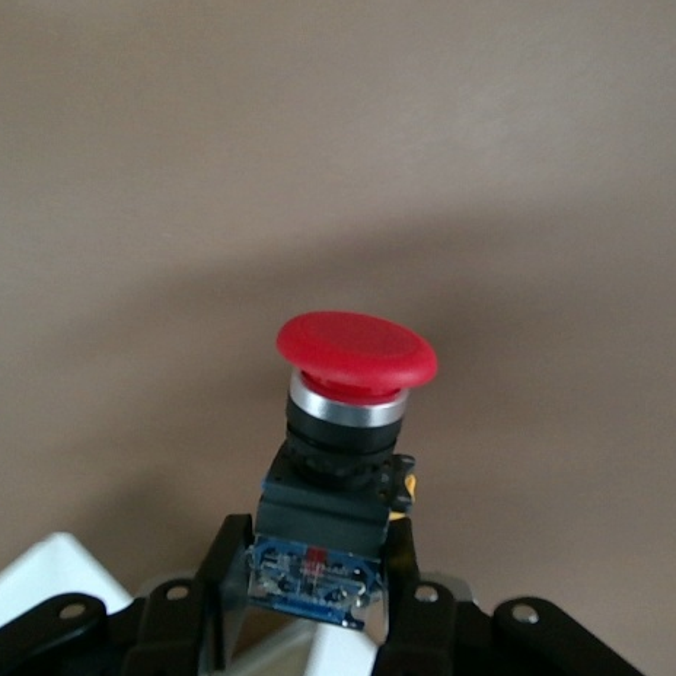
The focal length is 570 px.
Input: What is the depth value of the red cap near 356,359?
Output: 13.2 cm
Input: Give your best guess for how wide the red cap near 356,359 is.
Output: 3.7 cm
